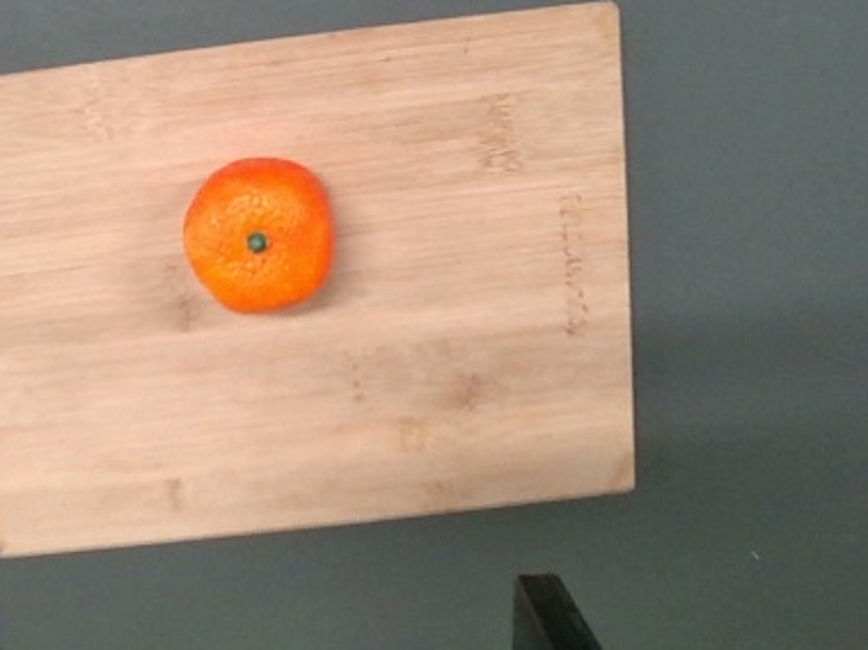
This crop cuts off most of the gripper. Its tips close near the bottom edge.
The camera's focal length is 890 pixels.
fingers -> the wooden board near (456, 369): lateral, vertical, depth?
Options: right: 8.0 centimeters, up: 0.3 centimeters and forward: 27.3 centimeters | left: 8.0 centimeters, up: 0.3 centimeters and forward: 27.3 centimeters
right: 8.0 centimeters, up: 0.3 centimeters and forward: 27.3 centimeters
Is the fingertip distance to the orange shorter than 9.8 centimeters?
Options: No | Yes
No
